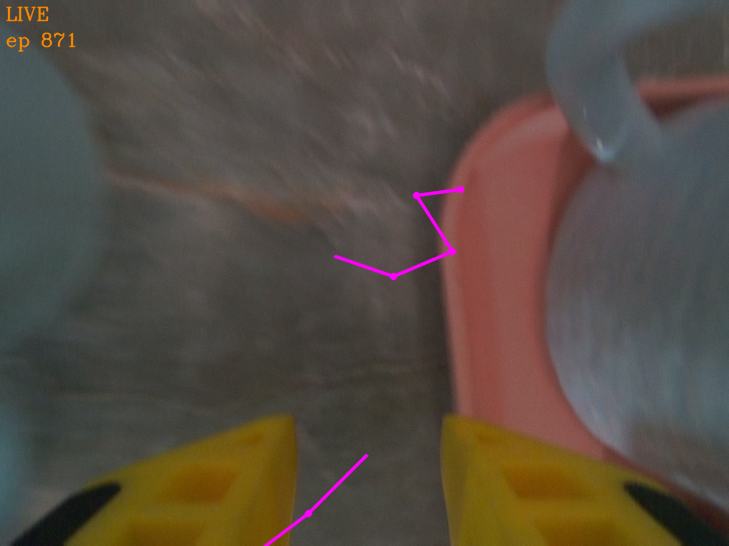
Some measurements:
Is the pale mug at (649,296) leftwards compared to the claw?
No
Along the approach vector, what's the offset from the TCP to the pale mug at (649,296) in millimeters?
5 mm
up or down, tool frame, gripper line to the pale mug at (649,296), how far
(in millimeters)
31 mm up
